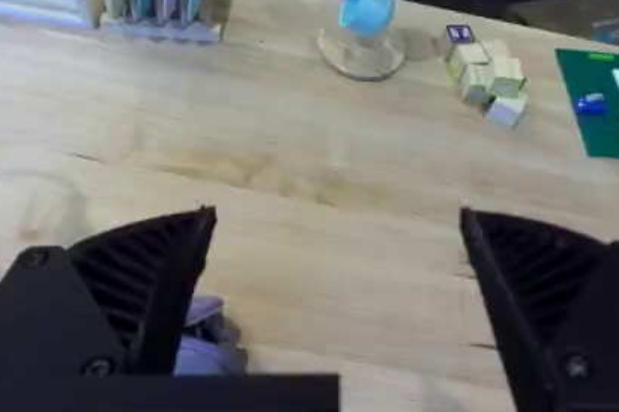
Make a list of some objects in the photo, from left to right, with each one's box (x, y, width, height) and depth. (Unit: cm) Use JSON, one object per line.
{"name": "mug tree stand", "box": [317, 27, 89, 54], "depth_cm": 61.9}
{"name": "colorful lego brick", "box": [446, 44, 44, 39], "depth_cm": 61.0}
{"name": "wooden block", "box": [460, 65, 33, 45], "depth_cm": 59.0}
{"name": "wooden block", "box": [481, 39, 30, 21], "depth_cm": 61.3}
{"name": "colorful lego brick", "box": [487, 92, 40, 36], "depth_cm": 58.3}
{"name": "colorful lego brick", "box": [487, 56, 39, 42], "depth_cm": 56.0}
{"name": "colorful lego brick", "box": [574, 93, 33, 23], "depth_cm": 61.7}

